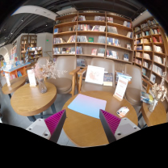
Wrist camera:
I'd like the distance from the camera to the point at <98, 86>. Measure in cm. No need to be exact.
around 103 centimeters

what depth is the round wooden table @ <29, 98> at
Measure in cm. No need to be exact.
around 50 centimeters

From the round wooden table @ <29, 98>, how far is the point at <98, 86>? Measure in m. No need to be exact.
around 0.90 meters

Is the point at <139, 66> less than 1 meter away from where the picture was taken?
no

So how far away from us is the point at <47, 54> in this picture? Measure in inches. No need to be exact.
around 201 inches

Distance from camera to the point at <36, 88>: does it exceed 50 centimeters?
yes

